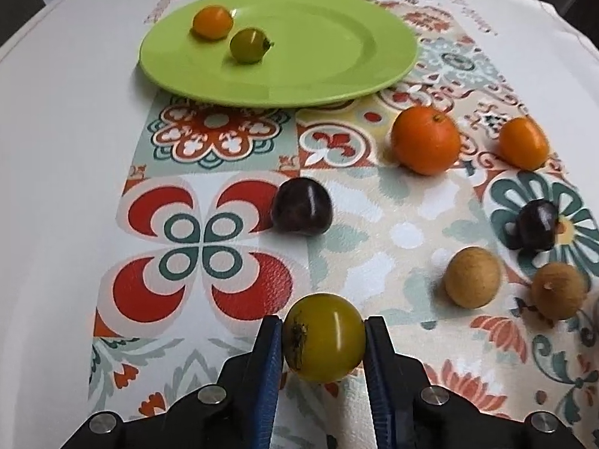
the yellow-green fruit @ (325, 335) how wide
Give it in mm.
25
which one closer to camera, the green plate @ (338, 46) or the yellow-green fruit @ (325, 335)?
yellow-green fruit
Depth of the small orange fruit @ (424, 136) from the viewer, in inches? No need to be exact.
7
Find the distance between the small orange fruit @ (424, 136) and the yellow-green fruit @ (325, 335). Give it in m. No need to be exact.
0.12
